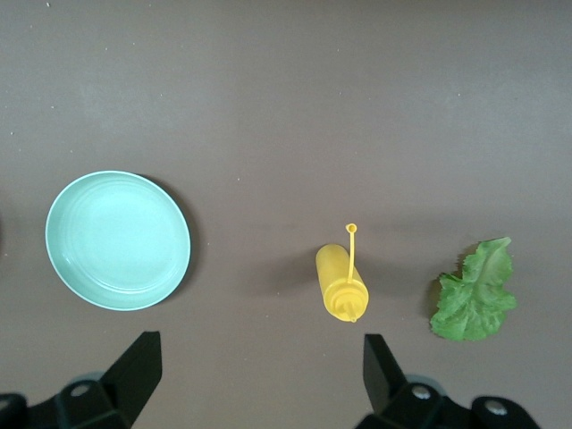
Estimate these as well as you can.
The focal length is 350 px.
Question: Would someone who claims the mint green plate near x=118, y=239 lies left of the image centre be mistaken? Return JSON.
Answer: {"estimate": "no"}

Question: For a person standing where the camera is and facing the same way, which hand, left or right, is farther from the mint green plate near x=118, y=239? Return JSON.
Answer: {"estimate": "right"}

